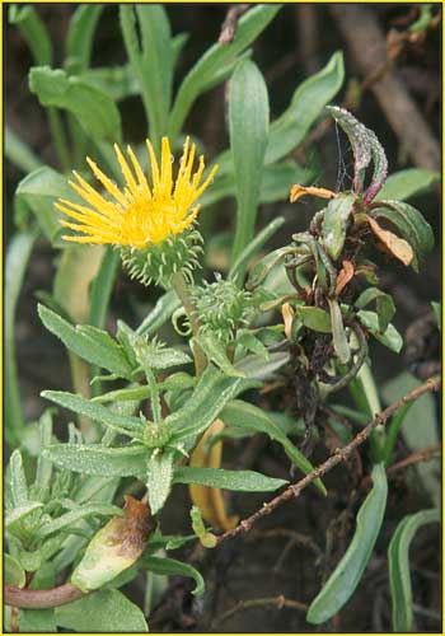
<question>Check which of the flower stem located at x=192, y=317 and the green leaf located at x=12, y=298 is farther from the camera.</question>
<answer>the green leaf</answer>
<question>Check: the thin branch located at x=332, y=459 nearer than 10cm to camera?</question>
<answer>no</answer>
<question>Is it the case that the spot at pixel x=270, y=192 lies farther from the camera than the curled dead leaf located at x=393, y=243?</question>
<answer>yes</answer>
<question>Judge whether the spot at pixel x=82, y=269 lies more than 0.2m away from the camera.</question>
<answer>yes</answer>
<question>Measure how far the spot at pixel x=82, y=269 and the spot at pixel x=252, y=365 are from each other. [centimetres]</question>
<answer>10.4cm</answer>
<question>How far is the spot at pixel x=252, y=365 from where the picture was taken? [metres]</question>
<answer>0.348m</answer>
